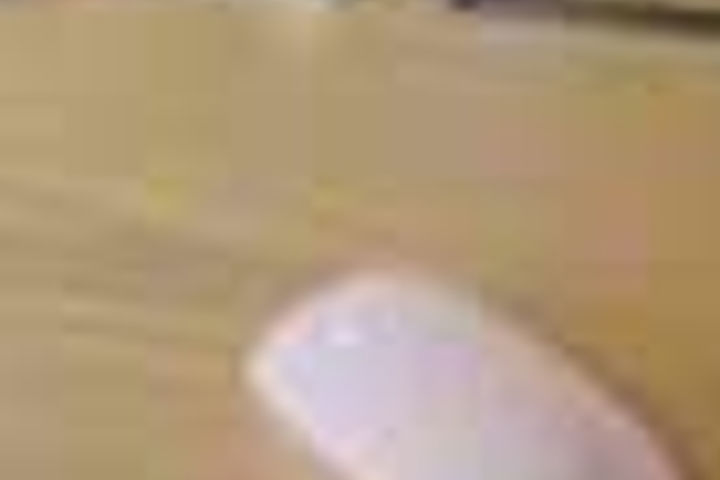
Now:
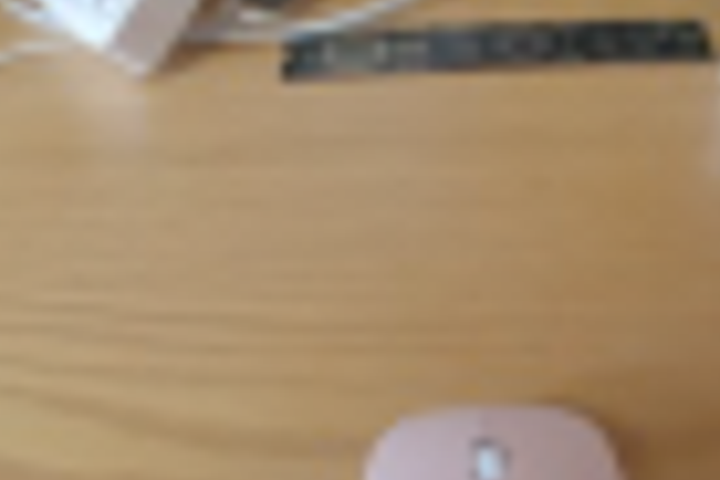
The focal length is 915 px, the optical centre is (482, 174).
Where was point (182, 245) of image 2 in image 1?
[366, 107]
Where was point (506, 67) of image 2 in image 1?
[631, 28]
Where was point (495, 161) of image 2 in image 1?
[621, 88]
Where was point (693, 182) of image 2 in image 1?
out of view
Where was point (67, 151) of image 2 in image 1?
[266, 34]
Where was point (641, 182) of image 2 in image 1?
out of view
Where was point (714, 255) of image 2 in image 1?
out of view
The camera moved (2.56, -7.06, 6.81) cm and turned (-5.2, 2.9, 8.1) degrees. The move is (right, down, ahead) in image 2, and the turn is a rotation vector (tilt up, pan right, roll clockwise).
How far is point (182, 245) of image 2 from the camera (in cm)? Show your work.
In image 1: (366, 107)
Lens distortion: too large to triangulate
Depth ~ 27.1 cm
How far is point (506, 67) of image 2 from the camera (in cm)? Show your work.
In image 1: (631, 28)
Lens distortion: small
Without the rotation = (631, 28) rotated by (5.2, -2.9, -8.1) degrees = (558, -74)
Shift in y = -74 - 67 = -141 px
Pixels from centre = -74 - 174 = -248 px
Depth = (focal length * move down - pixels from centre * move ahead) / shift = (915 * (-7.06) - (-248) * 6.81) / (-141) = (-6459.9 - (-1688.88)) / (-141) = -4771.02 / (-141) = 33.8 cm
